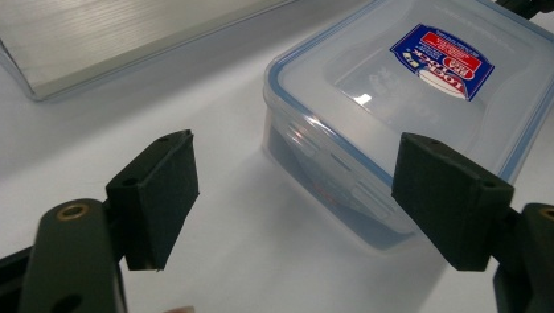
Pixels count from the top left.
Depth to the box at x=393, y=111, please.
a. 151 mm
b. 259 mm
Answer:
a. 151 mm
From this vantage point, how far off is the surface at x=120, y=184?
a. 71 mm
b. 38 mm
c. 20 mm
d. 133 mm
Answer:
a. 71 mm
Between the surface at x=46, y=238 and the surface at x=238, y=36, which is further from where the shot was taken?
a. the surface at x=46, y=238
b. the surface at x=238, y=36
Answer:
b. the surface at x=238, y=36
What is the Euclidean distance between the surface at x=521, y=29 and the box at x=393, y=111?
a. 139 mm
b. 78 mm
Answer:
a. 139 mm
How far away does the surface at x=488, y=89 sit from the point where this was shot?
a. 266 mm
b. 418 mm
c. 170 mm
Answer:
c. 170 mm
Depth reading at the surface at x=521, y=29?
a. 119 mm
b. 201 mm
Answer:
b. 201 mm
Now find how far the surface at x=238, y=36 is from the surface at x=46, y=238.
a. 124 mm
b. 238 mm
Answer:
b. 238 mm
